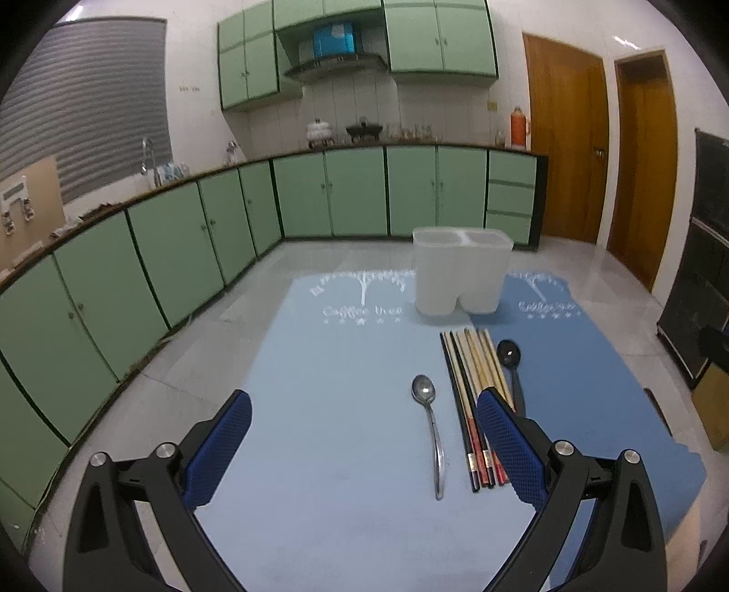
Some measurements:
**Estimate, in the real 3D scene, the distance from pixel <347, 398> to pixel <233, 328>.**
1.20 metres.

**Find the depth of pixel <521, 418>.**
0.08 metres.

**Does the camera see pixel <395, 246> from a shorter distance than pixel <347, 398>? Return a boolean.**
False

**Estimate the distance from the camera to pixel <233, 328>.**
1.32 metres.

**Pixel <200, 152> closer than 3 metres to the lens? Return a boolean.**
True

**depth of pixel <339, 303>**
0.48 metres.

